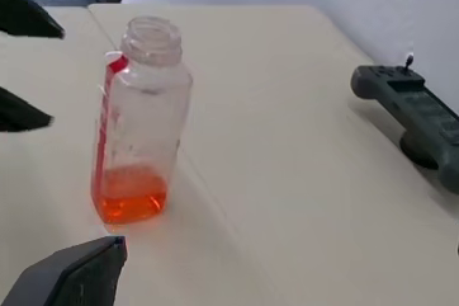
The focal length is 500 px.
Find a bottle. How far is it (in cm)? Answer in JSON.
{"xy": [147, 83], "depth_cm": 31.7}
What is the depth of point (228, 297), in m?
0.38
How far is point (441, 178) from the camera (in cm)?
52.6
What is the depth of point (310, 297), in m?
0.40
